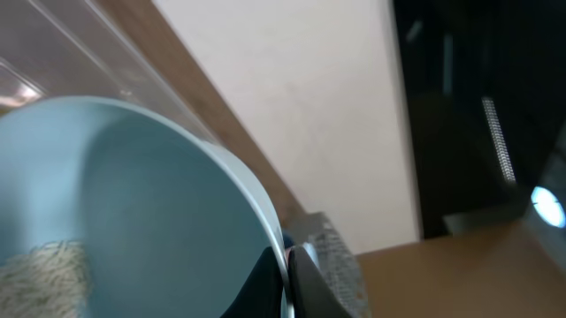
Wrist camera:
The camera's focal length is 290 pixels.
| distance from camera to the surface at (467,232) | 46.0 inches |
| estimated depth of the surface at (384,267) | 47.4 inches |
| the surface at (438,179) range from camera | 36.4 inches |
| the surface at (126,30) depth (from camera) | 15.2 inches |
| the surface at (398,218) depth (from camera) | 42.0 inches |
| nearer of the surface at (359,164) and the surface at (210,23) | the surface at (210,23) |
